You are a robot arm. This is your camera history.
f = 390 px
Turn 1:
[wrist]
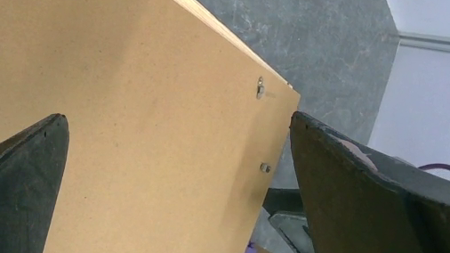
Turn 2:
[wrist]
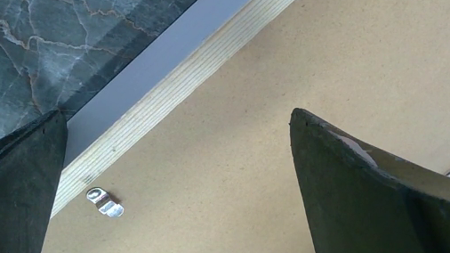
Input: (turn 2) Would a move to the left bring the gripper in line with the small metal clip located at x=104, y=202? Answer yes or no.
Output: Yes
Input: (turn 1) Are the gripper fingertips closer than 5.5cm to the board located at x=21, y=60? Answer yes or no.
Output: No
